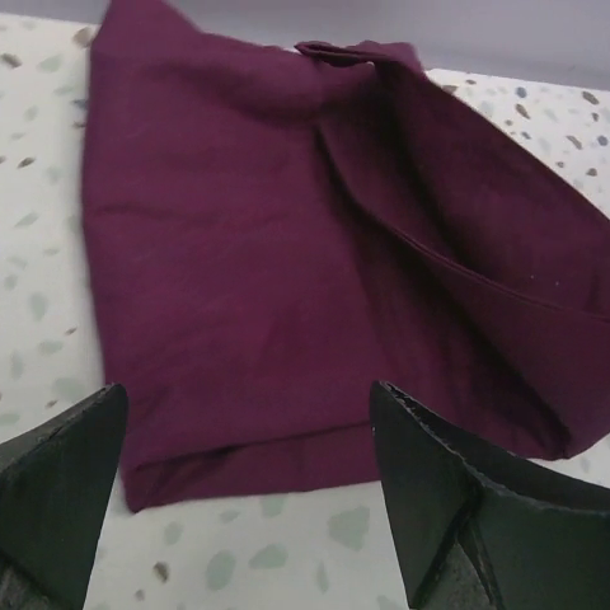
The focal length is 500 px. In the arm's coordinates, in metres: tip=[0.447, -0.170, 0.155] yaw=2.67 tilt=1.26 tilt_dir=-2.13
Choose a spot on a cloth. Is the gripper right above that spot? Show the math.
Cloth: pixel (311, 228)
Where the gripper would land: (199, 439)
Offset right in the picture ≈ 0.064 m
Offset up in the picture ≈ 0.135 m
Picture right, in the arm's axes = (cos(yaw), sin(yaw)) = (cos(2.67), sin(2.67)) = (-0.891, 0.454)
Picture up, in the arm's axes = (-sin(yaw), cos(yaw)) = (-0.454, -0.891)
Move = offset right · picture right + offset up · picture up = 0.064 · (-0.891, 0.454) + 0.135 · (-0.454, -0.891) = (-0.118, -0.091) m
Goal = tip + move = (0.447, -0.170) + (-0.118, -0.091) = (0.329, -0.261) m
Length of the move = √((-0.118)² + (-0.091)²) = 0.149 m
Lined up (within 0.02 m)? 0.149 ≥ 0.02, so no
